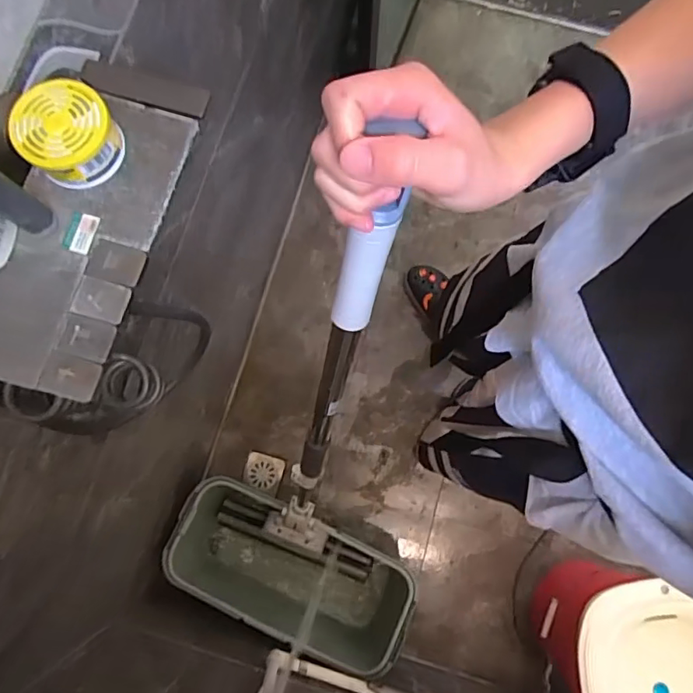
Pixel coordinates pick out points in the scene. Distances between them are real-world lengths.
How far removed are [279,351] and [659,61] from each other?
118.2 cm

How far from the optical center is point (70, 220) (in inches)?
15.89

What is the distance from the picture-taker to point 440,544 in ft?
4.450

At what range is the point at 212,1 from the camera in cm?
70.3

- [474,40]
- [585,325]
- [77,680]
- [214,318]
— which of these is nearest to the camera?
[585,325]

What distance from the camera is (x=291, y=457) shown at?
1.410m

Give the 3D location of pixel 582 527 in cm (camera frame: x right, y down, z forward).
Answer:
(18.1, 13.9, 39.4)

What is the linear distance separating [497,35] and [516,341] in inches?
62.72

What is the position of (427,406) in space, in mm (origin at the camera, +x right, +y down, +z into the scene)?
(220, 163, 1404)

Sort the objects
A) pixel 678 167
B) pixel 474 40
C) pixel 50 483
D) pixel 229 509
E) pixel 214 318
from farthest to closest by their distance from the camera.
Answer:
pixel 474 40, pixel 229 509, pixel 214 318, pixel 50 483, pixel 678 167

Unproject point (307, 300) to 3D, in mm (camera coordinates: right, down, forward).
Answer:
(-115, -136, 1541)

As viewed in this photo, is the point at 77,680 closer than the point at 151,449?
Yes

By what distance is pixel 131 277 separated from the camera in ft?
1.289

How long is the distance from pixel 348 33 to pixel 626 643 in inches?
55.70

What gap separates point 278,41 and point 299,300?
27.19 inches

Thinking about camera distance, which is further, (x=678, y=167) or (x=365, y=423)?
(x=365, y=423)

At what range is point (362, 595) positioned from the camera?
1306 millimetres

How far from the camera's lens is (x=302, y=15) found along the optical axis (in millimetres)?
1013

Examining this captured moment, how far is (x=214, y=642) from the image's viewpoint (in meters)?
1.050

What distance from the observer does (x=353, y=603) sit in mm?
1297

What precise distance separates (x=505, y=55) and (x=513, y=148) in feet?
5.295

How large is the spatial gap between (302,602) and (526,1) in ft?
6.291

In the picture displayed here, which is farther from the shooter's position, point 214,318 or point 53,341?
point 214,318
